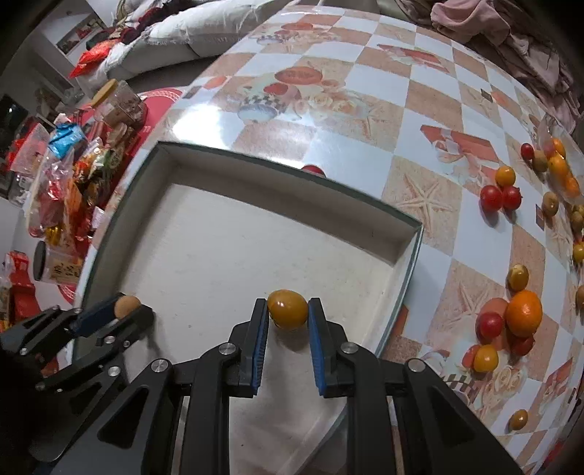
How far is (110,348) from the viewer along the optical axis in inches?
3.57

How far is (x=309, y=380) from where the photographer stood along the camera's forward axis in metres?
0.124

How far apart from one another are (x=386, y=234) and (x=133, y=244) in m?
0.206

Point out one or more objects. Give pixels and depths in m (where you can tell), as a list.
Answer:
- red tomato (312,169)
- yellow-orange tomato (288,309): 0.111 m

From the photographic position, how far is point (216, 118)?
0.192 metres

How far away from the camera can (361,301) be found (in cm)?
13.2

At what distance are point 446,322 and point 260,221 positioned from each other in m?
0.150

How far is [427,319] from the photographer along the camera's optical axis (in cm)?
12.4

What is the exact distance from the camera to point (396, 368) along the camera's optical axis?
0.069 meters

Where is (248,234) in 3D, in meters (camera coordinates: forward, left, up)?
(0.154, 0.026, 0.011)

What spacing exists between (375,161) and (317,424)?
0.637ft

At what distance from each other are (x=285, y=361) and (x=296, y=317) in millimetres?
41

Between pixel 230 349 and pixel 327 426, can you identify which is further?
pixel 327 426

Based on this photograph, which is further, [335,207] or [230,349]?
[335,207]

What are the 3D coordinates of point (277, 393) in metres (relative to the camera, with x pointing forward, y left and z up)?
(0.124, 0.006, -0.093)

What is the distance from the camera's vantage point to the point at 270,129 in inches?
6.93

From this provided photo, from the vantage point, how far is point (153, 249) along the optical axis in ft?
0.539
